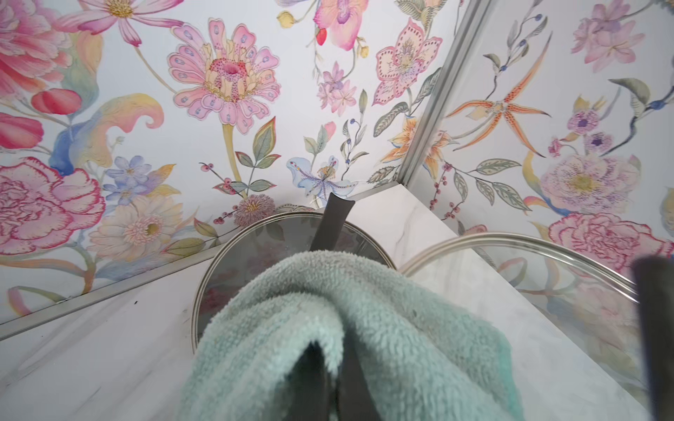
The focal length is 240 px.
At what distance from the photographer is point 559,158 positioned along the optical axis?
44.8 centimetres

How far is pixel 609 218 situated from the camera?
41.3 centimetres

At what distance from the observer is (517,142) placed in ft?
1.62

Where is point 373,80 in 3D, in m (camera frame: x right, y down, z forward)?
(0.079, -0.235, 0.477)

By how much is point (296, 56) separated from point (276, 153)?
162mm

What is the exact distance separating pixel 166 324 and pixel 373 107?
53.8 centimetres

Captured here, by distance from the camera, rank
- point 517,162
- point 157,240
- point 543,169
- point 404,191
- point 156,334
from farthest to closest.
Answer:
1. point 404,191
2. point 517,162
3. point 543,169
4. point 157,240
5. point 156,334

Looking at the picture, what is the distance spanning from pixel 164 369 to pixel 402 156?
0.68 m

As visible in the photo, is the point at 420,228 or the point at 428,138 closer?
the point at 420,228

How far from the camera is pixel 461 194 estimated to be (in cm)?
62.9

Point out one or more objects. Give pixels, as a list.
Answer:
- mint-green cloth (401,328)

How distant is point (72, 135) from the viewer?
0.28 meters

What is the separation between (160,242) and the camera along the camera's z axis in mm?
426

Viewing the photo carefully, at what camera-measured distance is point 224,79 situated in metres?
0.33

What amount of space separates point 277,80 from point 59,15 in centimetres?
22.9

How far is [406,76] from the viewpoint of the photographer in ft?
1.69

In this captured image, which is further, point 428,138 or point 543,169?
point 428,138

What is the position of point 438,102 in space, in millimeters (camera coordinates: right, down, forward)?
(263, -243, 595)
